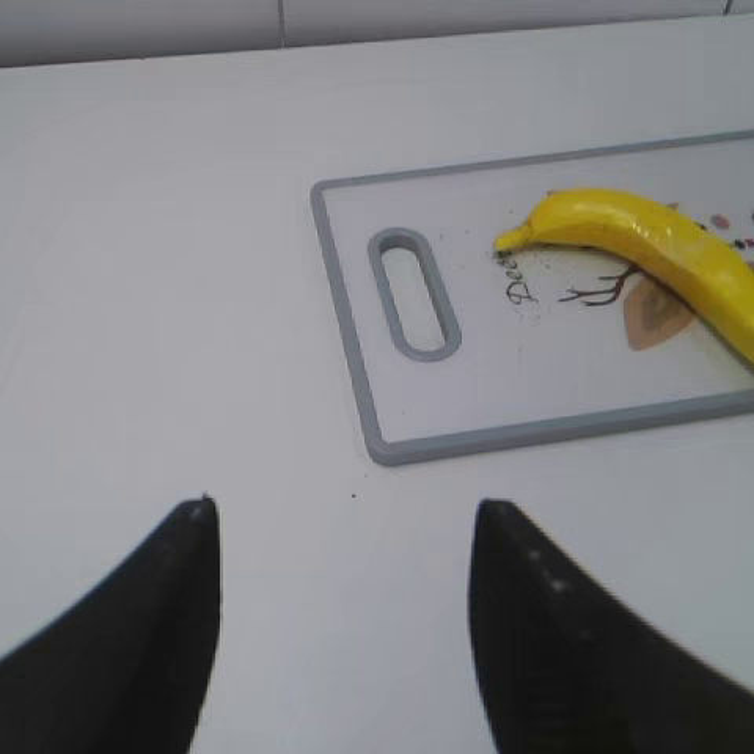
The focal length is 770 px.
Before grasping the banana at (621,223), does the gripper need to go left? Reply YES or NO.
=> NO
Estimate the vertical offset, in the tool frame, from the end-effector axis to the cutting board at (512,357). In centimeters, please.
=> down 8.2
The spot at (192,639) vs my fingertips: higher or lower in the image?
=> lower
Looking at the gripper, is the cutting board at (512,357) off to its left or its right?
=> right
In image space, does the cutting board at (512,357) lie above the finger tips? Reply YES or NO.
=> YES
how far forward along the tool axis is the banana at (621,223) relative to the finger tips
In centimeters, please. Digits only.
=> 36.2
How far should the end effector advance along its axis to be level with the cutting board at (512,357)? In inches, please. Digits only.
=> 12.1
